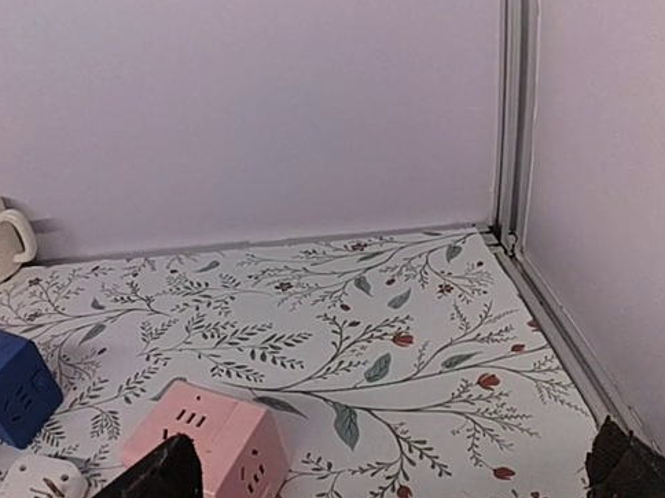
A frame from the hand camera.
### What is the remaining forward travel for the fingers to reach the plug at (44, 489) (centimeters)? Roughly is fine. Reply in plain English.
In the gripper's forward direction, the gap from the tips to the plug at (44, 489) measures 5 centimeters.

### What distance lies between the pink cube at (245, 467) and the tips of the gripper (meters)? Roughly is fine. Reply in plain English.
Distance from the claw tips to the pink cube at (245, 467) is estimated at 0.13 meters.

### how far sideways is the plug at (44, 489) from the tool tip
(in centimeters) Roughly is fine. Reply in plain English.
To line the gripper up with the plug at (44, 489), it needs to move 20 centimeters left.

